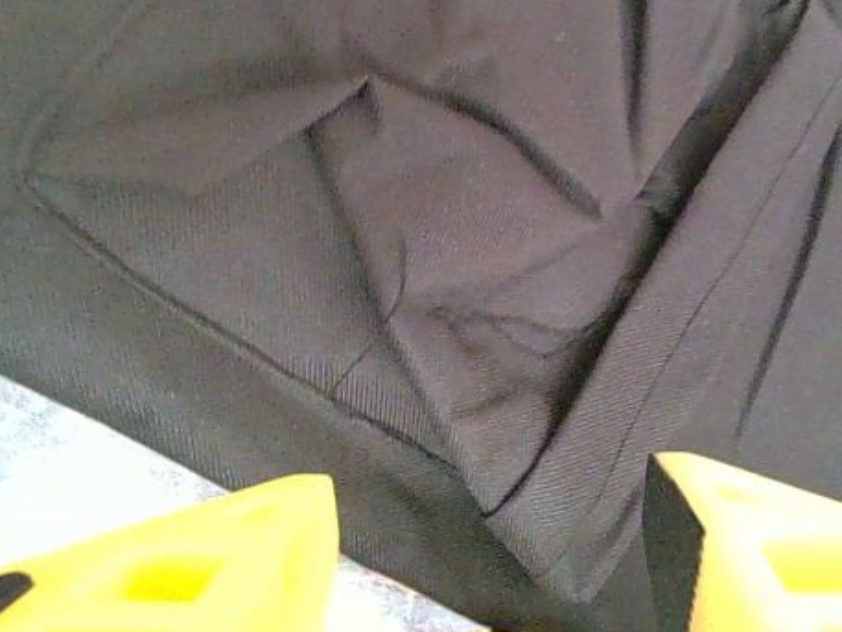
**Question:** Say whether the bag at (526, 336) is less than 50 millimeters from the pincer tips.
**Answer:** nope

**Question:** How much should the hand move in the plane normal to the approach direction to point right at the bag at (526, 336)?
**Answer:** right 10 millimeters and down 37 millimeters

